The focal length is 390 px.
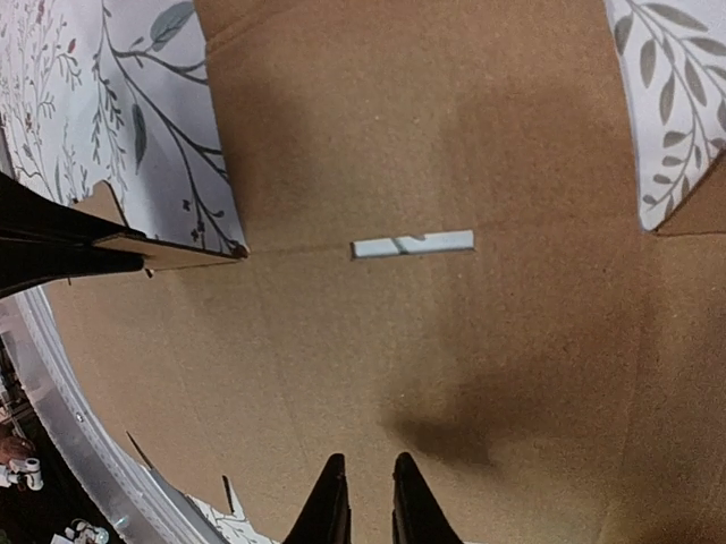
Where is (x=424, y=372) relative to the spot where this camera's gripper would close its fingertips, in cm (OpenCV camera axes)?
(1.4, -2.7, 0.2)

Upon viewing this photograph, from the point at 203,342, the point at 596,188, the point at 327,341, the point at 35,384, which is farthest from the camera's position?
the point at 35,384

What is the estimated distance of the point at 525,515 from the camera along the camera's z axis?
94mm

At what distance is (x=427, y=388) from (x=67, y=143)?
20.8 cm

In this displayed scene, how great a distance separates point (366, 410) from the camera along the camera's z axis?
10.8cm

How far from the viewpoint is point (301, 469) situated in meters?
0.133

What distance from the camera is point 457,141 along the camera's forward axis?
7.5 centimetres

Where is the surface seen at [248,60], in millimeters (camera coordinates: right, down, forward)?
(-32, -57, 92)

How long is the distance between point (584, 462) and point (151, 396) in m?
0.196

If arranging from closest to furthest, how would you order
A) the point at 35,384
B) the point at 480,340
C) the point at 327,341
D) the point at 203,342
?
the point at 480,340, the point at 327,341, the point at 203,342, the point at 35,384

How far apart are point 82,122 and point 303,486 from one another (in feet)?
0.633

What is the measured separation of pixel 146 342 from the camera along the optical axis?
0.527 ft

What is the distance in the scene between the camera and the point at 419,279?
0.291 feet

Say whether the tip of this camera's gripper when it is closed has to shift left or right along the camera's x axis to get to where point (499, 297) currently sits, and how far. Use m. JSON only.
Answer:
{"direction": "right", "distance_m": 0.028}

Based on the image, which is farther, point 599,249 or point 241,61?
point 241,61

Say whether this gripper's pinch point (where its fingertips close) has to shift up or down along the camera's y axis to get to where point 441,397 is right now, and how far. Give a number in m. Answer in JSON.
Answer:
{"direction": "up", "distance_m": 0.020}

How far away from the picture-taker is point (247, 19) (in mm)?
88

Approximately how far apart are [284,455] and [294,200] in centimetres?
9.7

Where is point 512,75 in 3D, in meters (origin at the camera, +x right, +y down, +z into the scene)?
(0.029, -0.038, 0.066)

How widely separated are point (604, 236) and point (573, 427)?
48mm

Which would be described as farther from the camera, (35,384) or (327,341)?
(35,384)

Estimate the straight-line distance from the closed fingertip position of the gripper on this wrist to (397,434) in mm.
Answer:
15

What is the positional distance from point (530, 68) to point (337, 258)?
63mm

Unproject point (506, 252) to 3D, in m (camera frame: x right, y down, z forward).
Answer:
(0.030, -0.004, 0.078)

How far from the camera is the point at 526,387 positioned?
83mm

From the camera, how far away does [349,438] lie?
11.5 cm

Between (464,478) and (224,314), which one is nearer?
(464,478)
